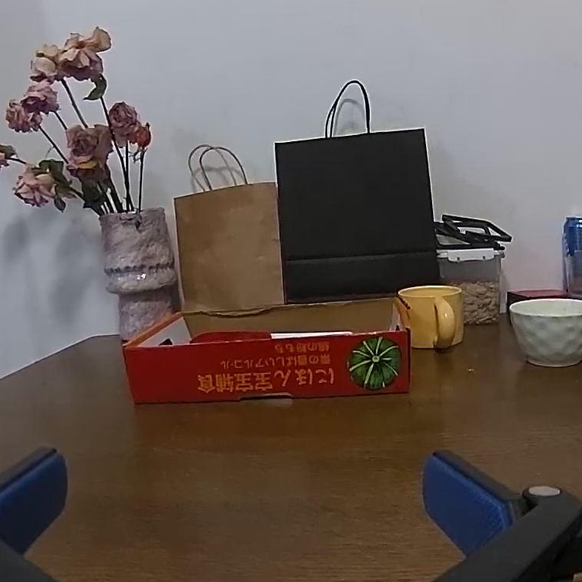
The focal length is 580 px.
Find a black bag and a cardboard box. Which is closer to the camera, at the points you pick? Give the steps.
Black bag: pixel (354, 207), depth ~ 91.3 cm
Cardboard box: pixel (299, 350), depth ~ 62.8 cm
Depths: 62.8 < 91.3
Answer: cardboard box
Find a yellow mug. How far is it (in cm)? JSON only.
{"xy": [431, 311], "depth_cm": 77.6}
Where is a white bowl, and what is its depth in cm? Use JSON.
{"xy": [556, 333], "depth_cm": 60.7}
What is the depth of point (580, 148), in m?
0.89
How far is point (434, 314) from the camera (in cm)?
77.4
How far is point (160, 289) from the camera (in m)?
1.05
